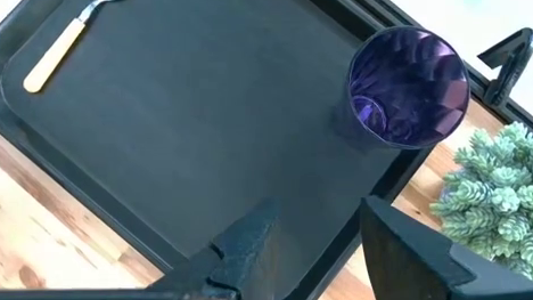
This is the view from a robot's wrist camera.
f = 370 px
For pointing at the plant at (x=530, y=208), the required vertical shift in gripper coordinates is down.
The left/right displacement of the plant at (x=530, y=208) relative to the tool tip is 7.2 inches to the right.
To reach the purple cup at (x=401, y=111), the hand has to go right.
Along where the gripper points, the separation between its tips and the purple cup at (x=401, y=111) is 11.0 inches.
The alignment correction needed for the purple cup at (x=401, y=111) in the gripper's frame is 4.2 inches to the right and 1.8 inches down.
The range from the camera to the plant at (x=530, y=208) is 11.6 inches.
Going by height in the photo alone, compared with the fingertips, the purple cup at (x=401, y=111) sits higher.
